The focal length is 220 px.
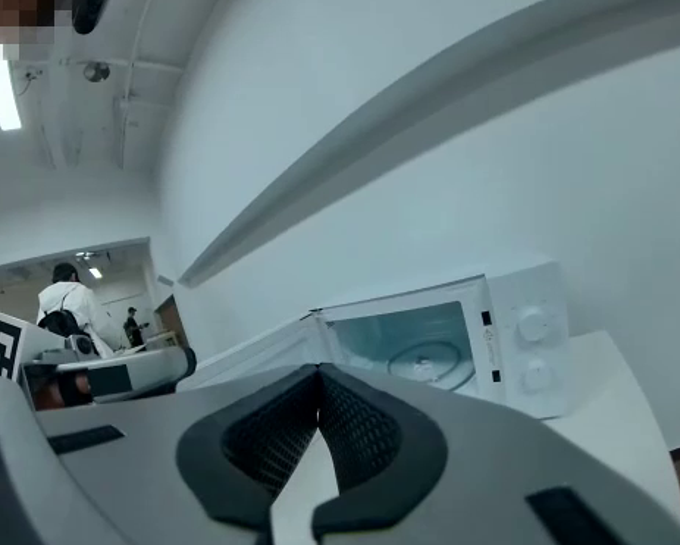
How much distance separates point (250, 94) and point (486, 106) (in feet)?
3.026

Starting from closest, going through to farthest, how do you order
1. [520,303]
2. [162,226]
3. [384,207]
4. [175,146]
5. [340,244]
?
[520,303] → [384,207] → [340,244] → [175,146] → [162,226]

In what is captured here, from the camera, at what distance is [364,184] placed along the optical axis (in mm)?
738

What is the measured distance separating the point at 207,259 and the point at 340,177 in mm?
1458

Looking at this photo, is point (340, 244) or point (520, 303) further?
point (340, 244)

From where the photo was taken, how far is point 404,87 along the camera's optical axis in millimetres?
467

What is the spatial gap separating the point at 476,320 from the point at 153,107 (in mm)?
2840

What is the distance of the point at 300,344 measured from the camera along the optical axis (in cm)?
43.3

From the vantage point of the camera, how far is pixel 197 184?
1274 mm

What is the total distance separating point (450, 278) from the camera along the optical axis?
32.4 centimetres

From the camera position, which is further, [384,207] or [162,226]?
[162,226]

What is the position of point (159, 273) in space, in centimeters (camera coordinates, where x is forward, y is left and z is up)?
(221.4, 218.4, -5.2)

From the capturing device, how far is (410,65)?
0.398 metres

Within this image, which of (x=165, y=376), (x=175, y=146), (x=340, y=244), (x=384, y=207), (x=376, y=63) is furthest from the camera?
(x=175, y=146)

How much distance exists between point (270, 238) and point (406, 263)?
2.428ft

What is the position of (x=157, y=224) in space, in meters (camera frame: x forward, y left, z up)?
(2.273, 2.325, 0.591)

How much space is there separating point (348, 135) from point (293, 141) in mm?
197

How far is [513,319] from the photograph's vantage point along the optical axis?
0.249m

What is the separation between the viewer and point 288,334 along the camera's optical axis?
41.6 centimetres

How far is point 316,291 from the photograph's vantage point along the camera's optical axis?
101.9cm

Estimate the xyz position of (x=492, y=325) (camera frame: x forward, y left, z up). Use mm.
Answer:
(294, -226, -80)

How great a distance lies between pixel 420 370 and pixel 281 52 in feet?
3.766

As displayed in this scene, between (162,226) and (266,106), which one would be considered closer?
(266,106)
